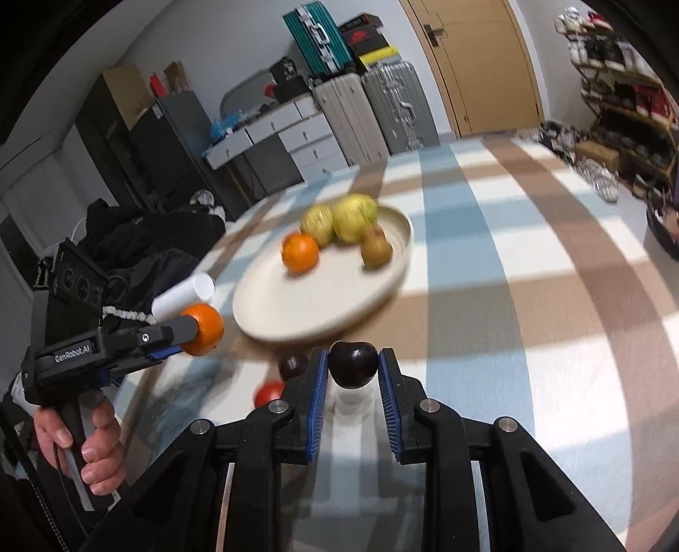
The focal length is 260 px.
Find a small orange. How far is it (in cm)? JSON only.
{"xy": [300, 252], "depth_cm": 26.6}
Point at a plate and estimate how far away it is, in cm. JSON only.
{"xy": [276, 305], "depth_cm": 26.5}
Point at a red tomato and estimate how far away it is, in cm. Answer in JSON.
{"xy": [270, 392], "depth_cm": 15.8}
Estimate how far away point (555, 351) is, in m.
0.125
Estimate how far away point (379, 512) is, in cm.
10.4
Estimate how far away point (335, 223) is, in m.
0.274
